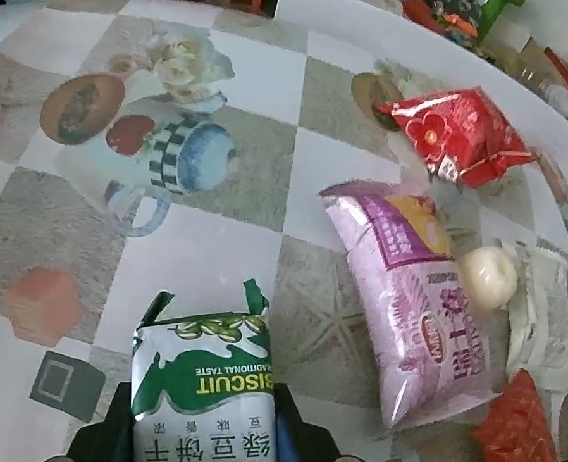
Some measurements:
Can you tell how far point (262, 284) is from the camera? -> Looks like 0.155 m.
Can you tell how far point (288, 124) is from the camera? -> Looks like 0.202 m.
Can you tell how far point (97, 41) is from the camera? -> Looks like 0.195 m.
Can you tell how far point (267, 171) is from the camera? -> Looks like 0.183 m.
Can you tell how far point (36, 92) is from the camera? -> Looks like 0.165 m.
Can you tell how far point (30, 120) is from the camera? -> Looks like 0.156 m.
